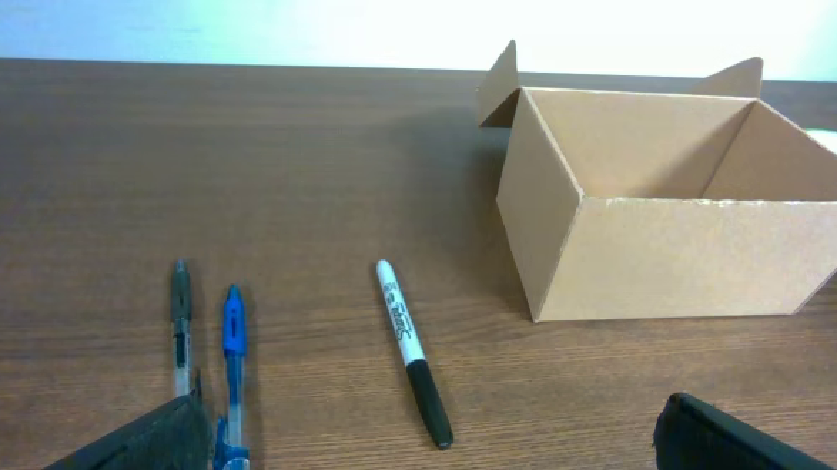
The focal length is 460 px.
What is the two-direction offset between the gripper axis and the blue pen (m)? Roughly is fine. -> Left by 0.10 meters / down by 0.11 meters
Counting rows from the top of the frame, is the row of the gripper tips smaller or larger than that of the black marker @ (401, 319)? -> Larger
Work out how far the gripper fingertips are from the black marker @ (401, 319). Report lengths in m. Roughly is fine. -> Approximately 0.19 meters
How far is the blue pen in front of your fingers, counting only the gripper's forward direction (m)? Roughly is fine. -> Approximately 0.08 meters
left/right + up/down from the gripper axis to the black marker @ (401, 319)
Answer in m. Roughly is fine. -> Left by 0.02 meters / down by 0.08 meters
